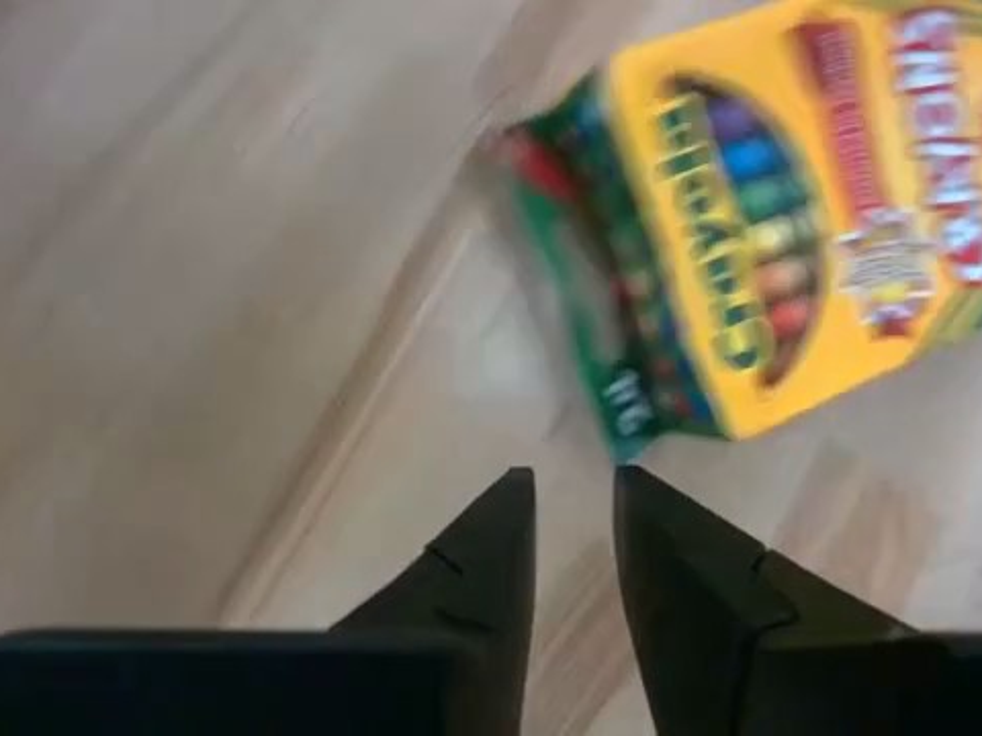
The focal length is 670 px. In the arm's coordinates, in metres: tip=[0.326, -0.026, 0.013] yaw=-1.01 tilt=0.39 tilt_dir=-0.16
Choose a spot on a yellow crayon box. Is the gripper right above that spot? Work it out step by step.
Yellow crayon box: pixel (800, 195)
Going straight down, the gripper lands at: (537, 463)
Offset right in the image: about 0.047 m
Offset up in the image: about 0.052 m
Image right, in the arm's axes = (cos(yaw), sin(yaw)) = (cos(-1.01), sin(-1.01)) = (0.532, -0.847)
Image up, in the arm's axes = (-sin(yaw), cos(yaw)) = (0.847, 0.532)
Move = offset right * image right + offset up * image up = 0.047 * (0.532, -0.847) + 0.052 * (0.847, 0.532) = (0.069, -0.012) m
New position = tip + move = (0.326, -0.026) + (0.069, -0.012) = (0.395, -0.038) m
Length of the move = sqrt(0.069^2 + (-0.012)^2) = 0.070 m
Lined up (within 0.02 m)? 0.070 >= 0.02, so no
